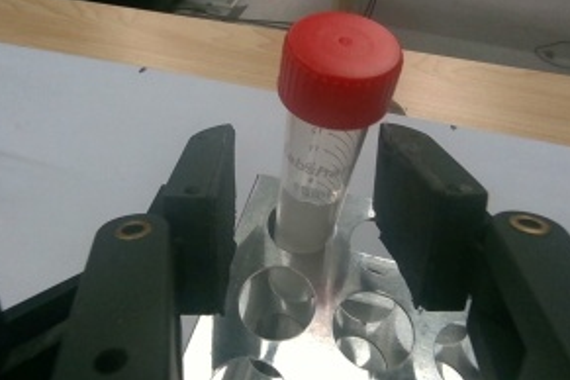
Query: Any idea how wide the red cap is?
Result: 0.019 meters
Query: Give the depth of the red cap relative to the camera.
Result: 0.072 meters
